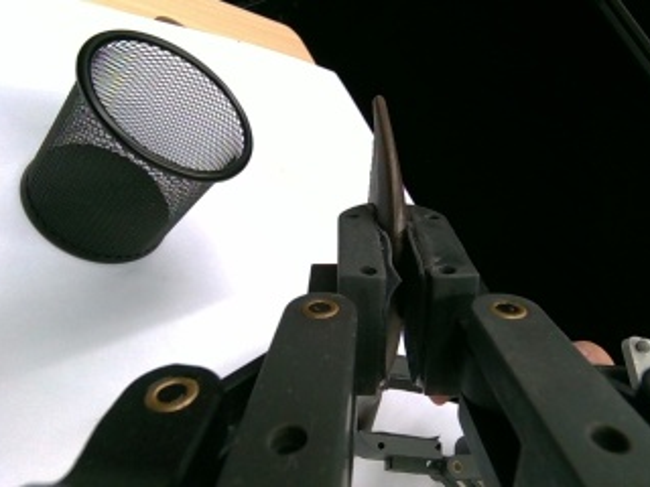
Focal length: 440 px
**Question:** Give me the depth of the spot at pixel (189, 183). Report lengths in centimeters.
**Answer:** 22.1 centimeters from the camera.

